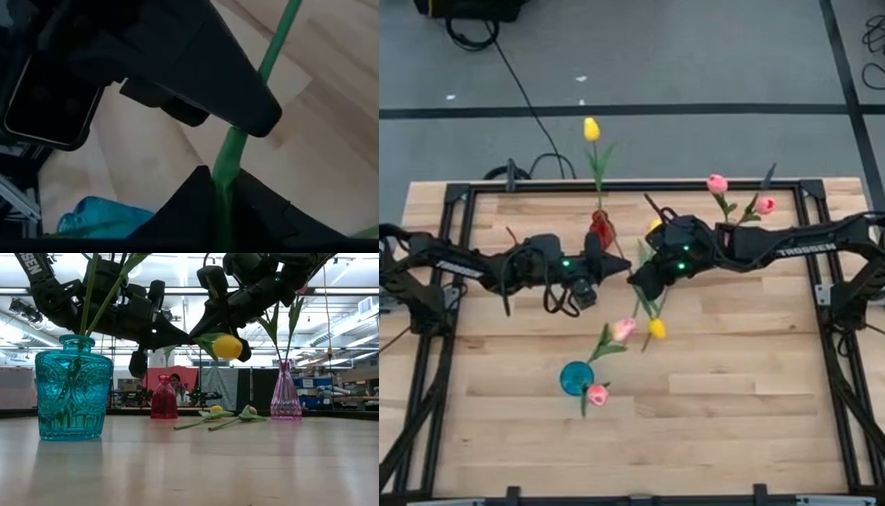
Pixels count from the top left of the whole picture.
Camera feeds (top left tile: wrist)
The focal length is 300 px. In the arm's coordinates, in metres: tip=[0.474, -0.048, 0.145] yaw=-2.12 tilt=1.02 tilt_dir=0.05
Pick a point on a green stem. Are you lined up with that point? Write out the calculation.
Green stem: pixel (233, 152)
Spot straight below the gripper: (349, 217)
Offset right in the image ≈ 0.016 m (measured parallel to the ground, though from here the point appears left of the landing spot)
Offset up in the image ≈ 0.003 m
Image right, in the arm's axes = (cos(yaw), sin(yaw)) = (cos(-2.12), sin(-2.12)) = (-0.522, -0.853)
Image up, in the arm's axes = (-sin(yaw), cos(yaw)) = (0.853, -0.522)
Move = offset right × image right + offset up × image up = 0.016 × (-0.522, -0.853) + 0.003 × (0.853, -0.522) = (-0.006, -0.015) m
Goal = tip + move = (0.474, -0.048) + (-0.006, -0.015) = (0.468, -0.063) m
Length of the move = √((-0.006)² + (-0.015)²) = 0.016 m
Lined up (within 0.02 m)? 0.016 < 0.02, so yes
